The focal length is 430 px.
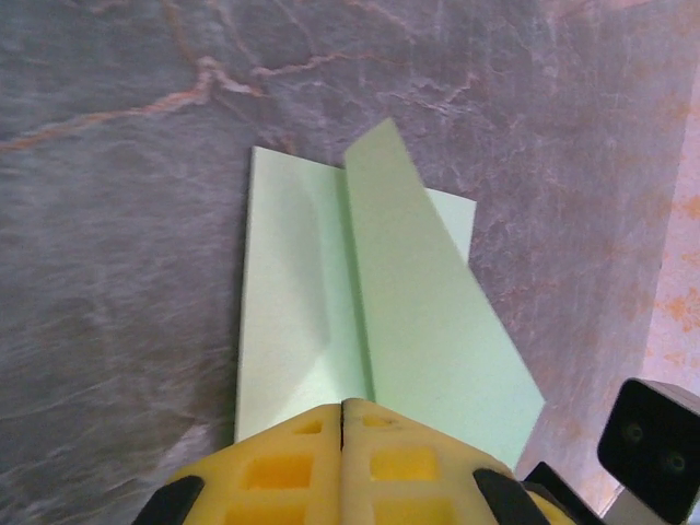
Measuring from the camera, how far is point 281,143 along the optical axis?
10.0 centimetres

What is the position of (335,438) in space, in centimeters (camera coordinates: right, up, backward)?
(-0.2, -3.0, -7.4)

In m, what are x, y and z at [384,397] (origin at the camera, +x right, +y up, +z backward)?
(0.010, -0.034, -0.108)

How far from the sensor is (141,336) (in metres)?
0.08

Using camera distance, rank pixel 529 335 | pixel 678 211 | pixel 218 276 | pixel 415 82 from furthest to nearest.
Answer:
1. pixel 678 211
2. pixel 529 335
3. pixel 415 82
4. pixel 218 276

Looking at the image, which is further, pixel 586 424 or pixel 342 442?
pixel 586 424

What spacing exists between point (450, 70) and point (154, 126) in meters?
0.11

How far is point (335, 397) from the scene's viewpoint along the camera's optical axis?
0.12 m

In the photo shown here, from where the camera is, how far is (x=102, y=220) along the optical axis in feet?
0.24

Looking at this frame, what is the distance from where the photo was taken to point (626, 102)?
325 mm

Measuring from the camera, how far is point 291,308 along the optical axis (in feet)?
0.34

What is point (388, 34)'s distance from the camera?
12.1cm

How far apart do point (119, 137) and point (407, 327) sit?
0.07 meters

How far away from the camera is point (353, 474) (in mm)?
63

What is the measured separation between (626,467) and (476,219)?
11.7cm

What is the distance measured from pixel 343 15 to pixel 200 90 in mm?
47

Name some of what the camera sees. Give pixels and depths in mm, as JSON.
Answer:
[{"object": "paper", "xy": [405, 295], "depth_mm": 103}]

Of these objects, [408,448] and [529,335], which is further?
[529,335]
